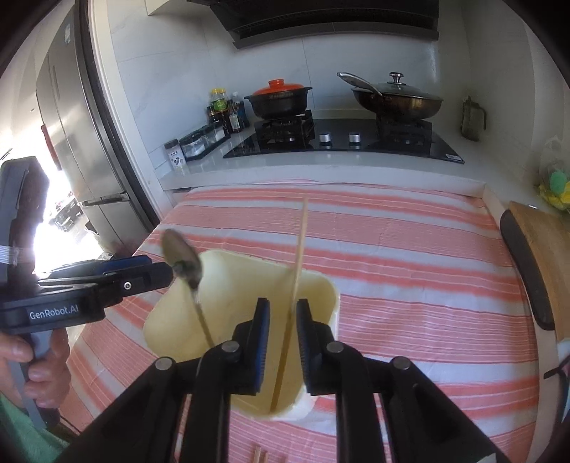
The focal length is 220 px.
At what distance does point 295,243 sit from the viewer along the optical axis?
396 mm

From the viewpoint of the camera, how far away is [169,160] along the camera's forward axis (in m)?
0.719

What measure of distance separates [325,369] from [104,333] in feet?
1.519

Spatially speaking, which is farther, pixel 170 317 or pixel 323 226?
pixel 323 226

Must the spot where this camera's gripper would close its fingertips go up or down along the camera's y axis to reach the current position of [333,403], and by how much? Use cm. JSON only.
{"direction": "down", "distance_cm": 14.2}

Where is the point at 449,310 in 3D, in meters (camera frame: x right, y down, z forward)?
(0.239, 0.090, 0.233)

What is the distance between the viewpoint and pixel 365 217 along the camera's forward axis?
411 mm

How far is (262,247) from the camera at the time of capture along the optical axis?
40.3cm

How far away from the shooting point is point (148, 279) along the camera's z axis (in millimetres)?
128

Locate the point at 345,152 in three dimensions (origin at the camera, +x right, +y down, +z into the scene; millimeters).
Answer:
(173, -253, 535)

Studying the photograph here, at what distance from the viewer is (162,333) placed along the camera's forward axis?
0.602 feet

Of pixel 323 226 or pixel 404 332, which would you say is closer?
pixel 404 332

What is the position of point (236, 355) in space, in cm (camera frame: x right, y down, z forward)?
(-1.7, 4.2, 7.6)

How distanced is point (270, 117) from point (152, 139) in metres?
0.440

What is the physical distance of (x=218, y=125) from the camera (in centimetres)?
82.4

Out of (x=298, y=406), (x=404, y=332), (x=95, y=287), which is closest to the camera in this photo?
(x=95, y=287)

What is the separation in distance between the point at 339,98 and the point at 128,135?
87.6 centimetres

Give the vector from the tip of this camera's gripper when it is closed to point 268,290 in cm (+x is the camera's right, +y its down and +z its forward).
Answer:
(-1.4, 0.9, 9.0)

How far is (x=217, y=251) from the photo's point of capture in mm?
231

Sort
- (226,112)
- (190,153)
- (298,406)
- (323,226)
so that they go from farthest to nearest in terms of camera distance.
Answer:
(226,112)
(190,153)
(323,226)
(298,406)

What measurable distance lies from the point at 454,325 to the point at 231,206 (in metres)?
0.521

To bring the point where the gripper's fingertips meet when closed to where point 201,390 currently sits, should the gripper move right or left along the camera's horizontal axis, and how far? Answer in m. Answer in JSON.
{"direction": "left", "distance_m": 0.027}

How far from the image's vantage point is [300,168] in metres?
0.518

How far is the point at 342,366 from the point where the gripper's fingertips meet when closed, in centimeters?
6.4

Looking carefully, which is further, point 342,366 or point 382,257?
point 382,257

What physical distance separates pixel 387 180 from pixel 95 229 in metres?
1.780
